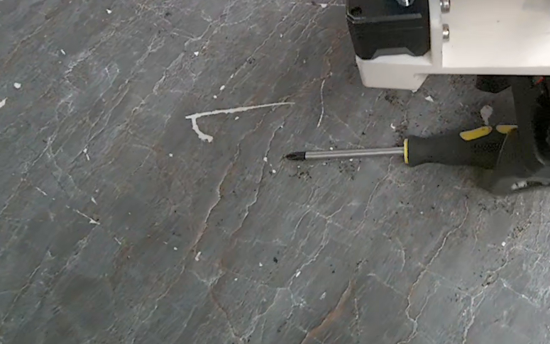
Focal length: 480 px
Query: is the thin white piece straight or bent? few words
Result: Bent, hooked at one end
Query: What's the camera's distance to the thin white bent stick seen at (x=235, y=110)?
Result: 33.8 cm
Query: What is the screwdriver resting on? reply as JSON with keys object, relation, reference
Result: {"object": "screwdriver", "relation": "on", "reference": "grey marble-patterned surface"}
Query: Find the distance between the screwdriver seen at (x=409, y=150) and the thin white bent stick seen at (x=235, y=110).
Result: 12.2 cm
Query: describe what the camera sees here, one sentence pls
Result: A screwdriver with a black and yellow handle lies on a grey marble-patterned surface scattered with white and dark bits, with a thin bent white piece nearby and black and white hardware at the upper right.
